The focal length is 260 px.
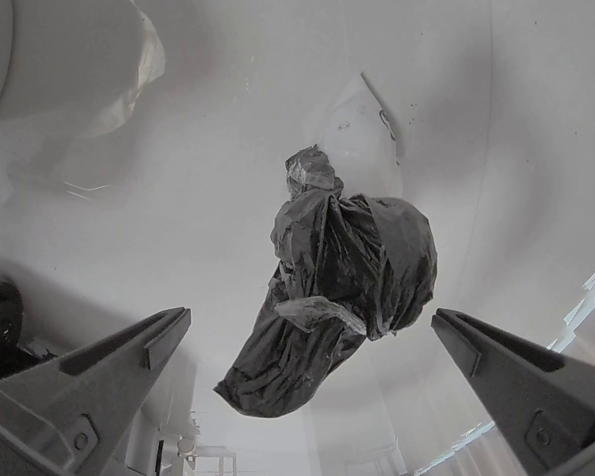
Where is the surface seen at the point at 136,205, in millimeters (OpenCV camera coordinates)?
(-150, -25, 221)

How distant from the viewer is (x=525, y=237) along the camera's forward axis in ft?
1.049

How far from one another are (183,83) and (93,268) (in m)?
0.229

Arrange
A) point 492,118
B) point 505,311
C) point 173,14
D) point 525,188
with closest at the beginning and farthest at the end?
point 173,14
point 492,118
point 525,188
point 505,311

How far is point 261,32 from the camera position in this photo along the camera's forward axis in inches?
6.05

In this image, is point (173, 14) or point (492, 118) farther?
point (492, 118)

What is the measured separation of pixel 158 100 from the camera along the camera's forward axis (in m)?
0.173

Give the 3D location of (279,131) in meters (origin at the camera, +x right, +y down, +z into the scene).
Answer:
(-0.015, -0.086, 0.199)

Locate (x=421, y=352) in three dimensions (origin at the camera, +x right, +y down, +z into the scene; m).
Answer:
(0.220, 0.215, 0.437)

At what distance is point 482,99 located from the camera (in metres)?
0.197

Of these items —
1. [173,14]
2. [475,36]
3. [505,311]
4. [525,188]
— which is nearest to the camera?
[173,14]

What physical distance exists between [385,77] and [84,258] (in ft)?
1.172

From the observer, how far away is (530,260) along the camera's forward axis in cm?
35.6

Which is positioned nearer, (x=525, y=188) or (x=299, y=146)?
(x=299, y=146)

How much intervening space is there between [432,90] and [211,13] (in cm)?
19.7

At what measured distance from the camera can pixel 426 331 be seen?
399 millimetres

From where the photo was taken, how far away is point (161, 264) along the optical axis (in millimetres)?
261

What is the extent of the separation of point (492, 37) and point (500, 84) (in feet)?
0.162

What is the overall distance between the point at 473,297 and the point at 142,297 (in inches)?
18.55

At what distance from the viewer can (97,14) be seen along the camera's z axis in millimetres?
125

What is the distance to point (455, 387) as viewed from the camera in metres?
0.603

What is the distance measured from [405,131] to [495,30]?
0.474 feet

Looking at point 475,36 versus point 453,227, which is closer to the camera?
point 475,36
